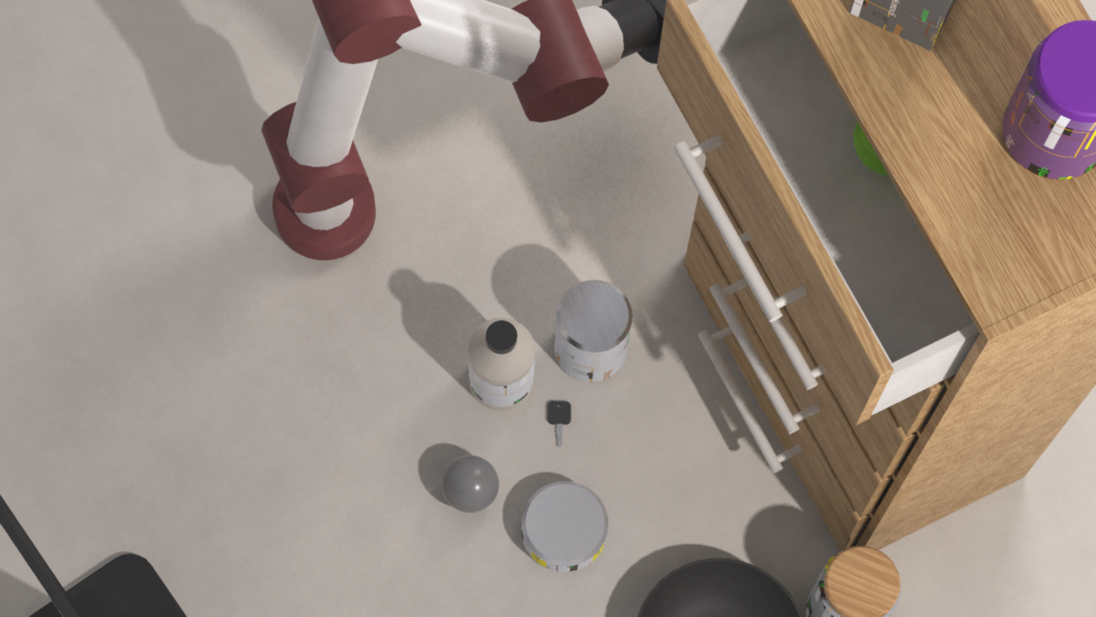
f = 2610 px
Can you tell if the bottle at x=501, y=364 is more than 6 meters away from the camera? (yes/no) no
Estimate the distance between the camera and the key at x=559, y=416. In metres, please. About 2.61 meters from the camera.
Which has the lower depth value, the surface at x=1011, y=19 or the jar at x=856, y=586? The closer one is the surface at x=1011, y=19.
Find the distance between the key at x=559, y=416 and the can at x=593, y=330. In metres, please. Around 0.12 meters.
In this picture, how far from the camera is the can at x=593, y=330 (metres)? I'd say 2.53 meters.
Report the depth value at the surface at x=887, y=129. In metres, please. It's about 1.94 meters away.
How far back from the surface at x=815, y=221 is the surface at x=600, y=516 along the optical axis (metres)? About 0.49 meters further away.
Is it more than 2 meters from the camera to the surface at x=858, y=524? (yes/no) yes
